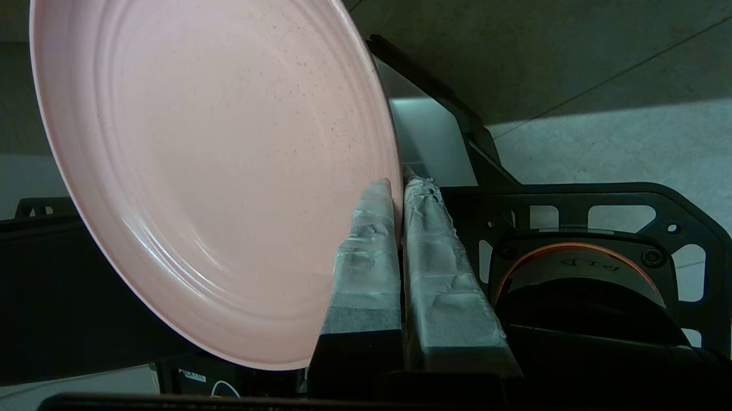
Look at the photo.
depth of the point at [420, 25]:
65 cm
depth of the point at [682, 31]:
51 cm
depth of the point at [616, 31]:
54 cm
depth of the point at [512, 133]:
67 cm
